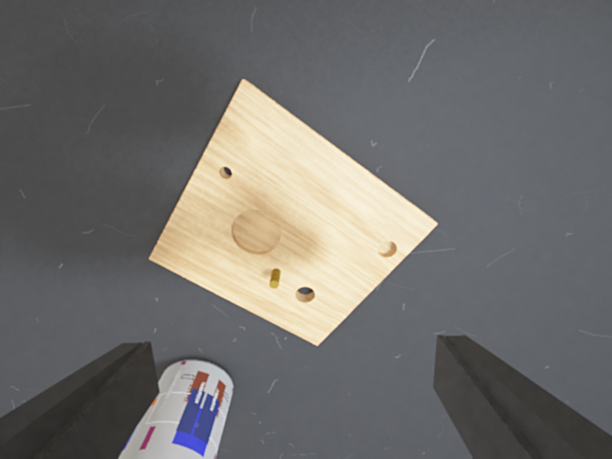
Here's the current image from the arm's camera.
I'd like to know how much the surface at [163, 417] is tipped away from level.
90°.
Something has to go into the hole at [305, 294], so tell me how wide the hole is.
0.5 in.
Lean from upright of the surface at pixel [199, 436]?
0°.
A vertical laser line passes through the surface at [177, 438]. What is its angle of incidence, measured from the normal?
90°.
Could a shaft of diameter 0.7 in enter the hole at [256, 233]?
Yep.
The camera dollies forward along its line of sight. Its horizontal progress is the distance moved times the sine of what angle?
25°.
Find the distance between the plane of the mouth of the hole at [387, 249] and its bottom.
0.2 in.
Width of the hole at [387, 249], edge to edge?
0.4 in.
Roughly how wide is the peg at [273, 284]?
0.2 in.
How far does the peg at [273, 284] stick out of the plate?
0.5 in.
